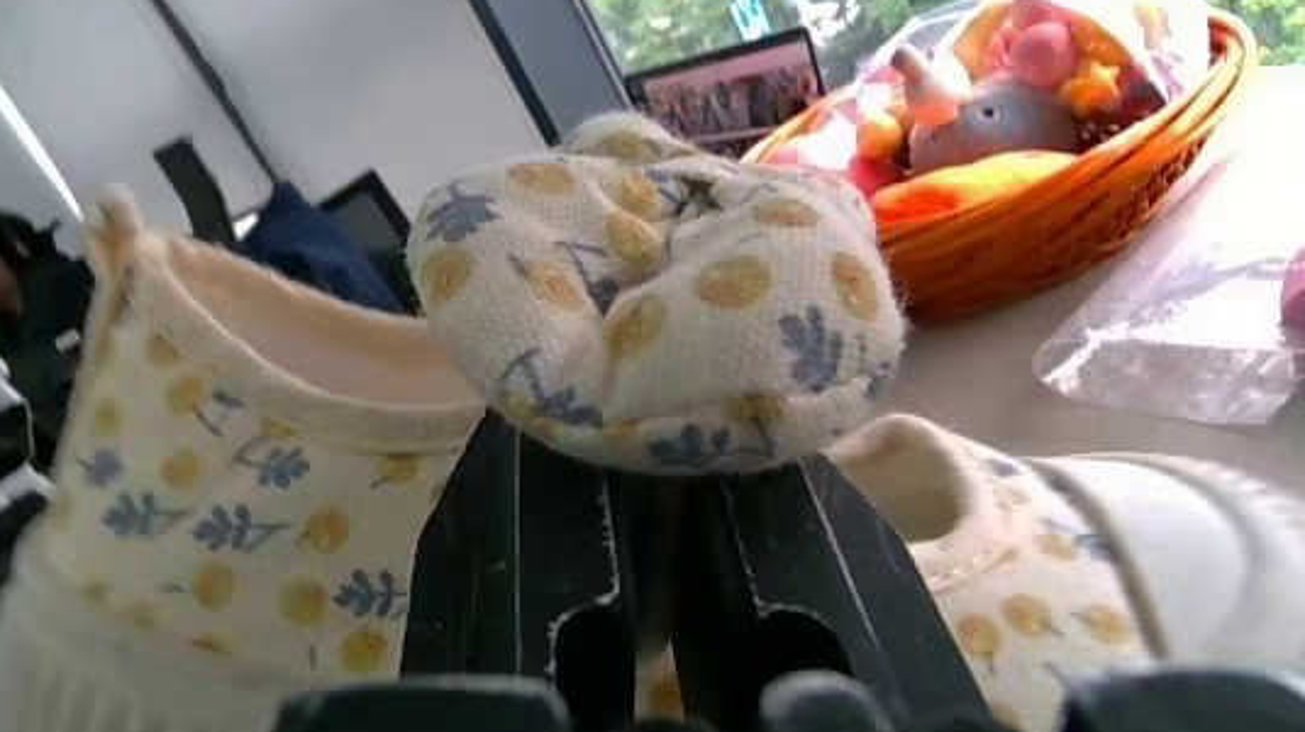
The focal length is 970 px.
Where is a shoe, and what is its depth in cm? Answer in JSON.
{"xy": [267, 430], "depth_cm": 12.7}
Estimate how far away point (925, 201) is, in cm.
43.1
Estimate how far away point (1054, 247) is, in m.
0.42
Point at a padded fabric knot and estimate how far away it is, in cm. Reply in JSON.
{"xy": [669, 308], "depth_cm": 6.8}
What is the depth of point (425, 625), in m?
0.06
